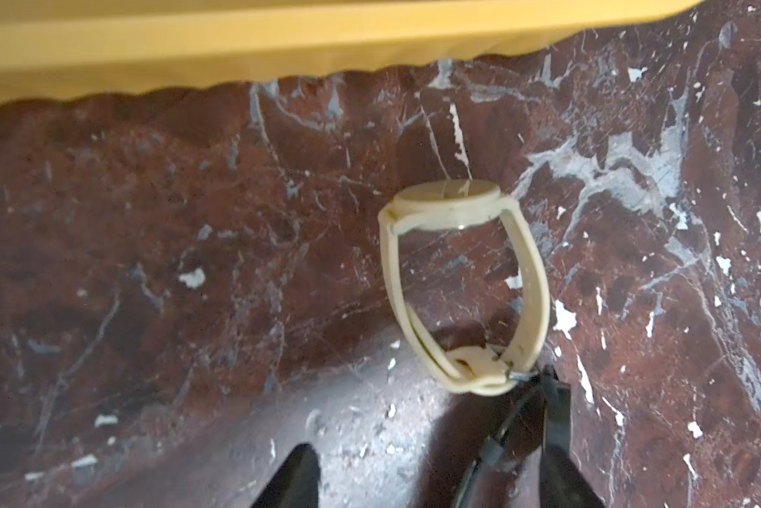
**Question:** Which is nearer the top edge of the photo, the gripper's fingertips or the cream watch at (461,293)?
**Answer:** the cream watch at (461,293)

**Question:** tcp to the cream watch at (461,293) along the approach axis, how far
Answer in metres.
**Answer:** 0.064 m

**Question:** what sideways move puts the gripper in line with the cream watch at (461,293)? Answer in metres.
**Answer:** right 0.010 m

